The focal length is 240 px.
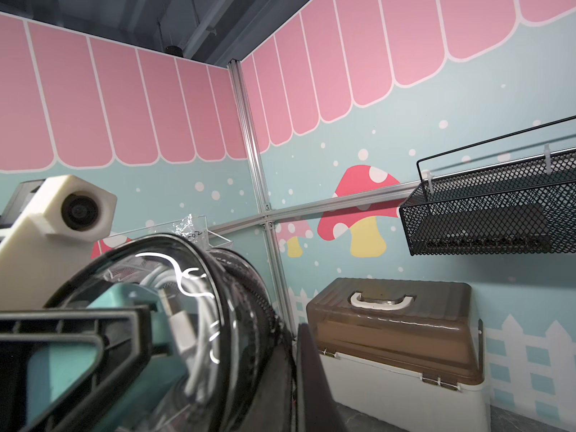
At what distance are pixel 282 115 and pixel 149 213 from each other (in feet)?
1.584

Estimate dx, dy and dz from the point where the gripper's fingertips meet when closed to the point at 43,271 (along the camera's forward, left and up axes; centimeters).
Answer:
(3.2, 13.0, 2.1)

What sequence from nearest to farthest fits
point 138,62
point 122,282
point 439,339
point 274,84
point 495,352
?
point 122,282, point 439,339, point 495,352, point 138,62, point 274,84

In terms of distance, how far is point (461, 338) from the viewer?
38.1 cm

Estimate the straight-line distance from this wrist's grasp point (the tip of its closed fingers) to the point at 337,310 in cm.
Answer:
46.7

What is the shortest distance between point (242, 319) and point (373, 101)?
2.022ft

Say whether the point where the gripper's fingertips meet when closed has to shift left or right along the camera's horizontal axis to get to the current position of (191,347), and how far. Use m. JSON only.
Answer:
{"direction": "left", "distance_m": 0.032}

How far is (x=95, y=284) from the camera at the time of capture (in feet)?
0.325

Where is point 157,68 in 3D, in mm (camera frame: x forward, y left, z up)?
(692, 377, 399)

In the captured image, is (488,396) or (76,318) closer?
(76,318)

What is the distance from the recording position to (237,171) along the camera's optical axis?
0.850 m

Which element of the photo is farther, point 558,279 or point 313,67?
point 313,67

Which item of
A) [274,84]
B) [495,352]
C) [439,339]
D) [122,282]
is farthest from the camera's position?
[274,84]

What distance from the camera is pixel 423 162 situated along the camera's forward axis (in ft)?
1.707

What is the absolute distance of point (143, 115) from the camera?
655 mm

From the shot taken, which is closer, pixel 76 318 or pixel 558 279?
pixel 76 318

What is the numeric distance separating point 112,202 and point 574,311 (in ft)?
2.191

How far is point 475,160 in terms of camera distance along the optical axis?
18.19 inches

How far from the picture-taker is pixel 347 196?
63.3cm

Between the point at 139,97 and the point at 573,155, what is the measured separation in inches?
35.69

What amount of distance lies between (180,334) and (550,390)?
687mm

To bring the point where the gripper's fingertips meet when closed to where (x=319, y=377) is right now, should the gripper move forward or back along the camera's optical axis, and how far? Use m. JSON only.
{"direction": "back", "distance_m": 0.027}

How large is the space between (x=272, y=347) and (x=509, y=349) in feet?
2.053

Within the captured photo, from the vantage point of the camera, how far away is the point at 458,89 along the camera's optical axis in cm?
46.4

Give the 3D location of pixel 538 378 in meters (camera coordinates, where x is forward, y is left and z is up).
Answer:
(0.456, -0.469, -0.284)

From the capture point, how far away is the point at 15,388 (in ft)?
0.280

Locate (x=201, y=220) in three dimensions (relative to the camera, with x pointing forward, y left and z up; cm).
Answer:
(68.0, 24.2, -0.9)
